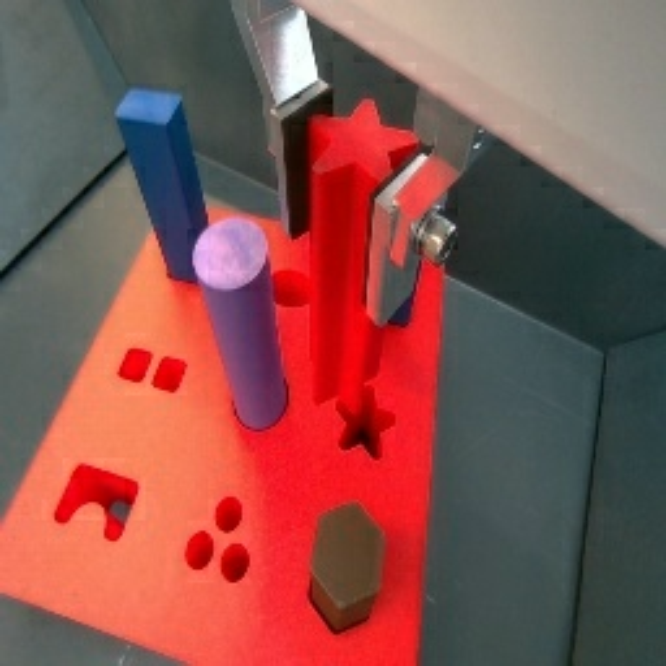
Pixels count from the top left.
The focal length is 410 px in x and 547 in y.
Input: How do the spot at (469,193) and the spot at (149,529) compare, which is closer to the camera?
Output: the spot at (149,529)
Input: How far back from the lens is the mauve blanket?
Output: not in frame
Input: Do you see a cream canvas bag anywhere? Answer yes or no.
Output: no
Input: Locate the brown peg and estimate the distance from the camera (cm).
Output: (347,565), 16.6 cm
